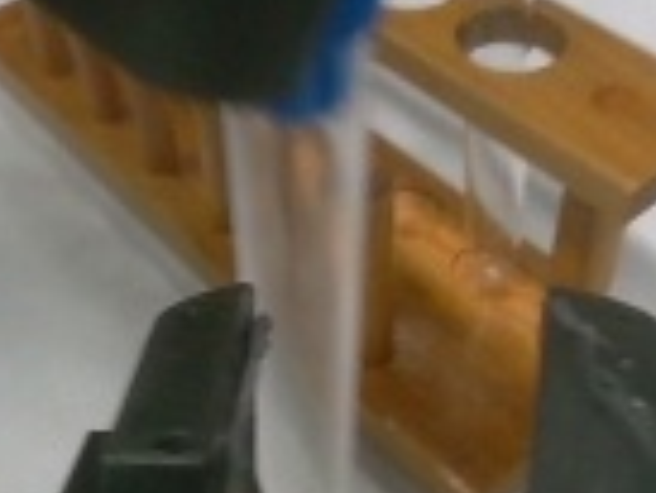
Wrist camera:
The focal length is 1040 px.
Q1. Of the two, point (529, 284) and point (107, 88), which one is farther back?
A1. Point (107, 88).

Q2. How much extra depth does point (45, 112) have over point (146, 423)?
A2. Roughly 25 centimetres.

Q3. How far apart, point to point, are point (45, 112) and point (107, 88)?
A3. Roughly 3 centimetres.

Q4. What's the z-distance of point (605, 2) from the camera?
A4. Roughly 38 centimetres.

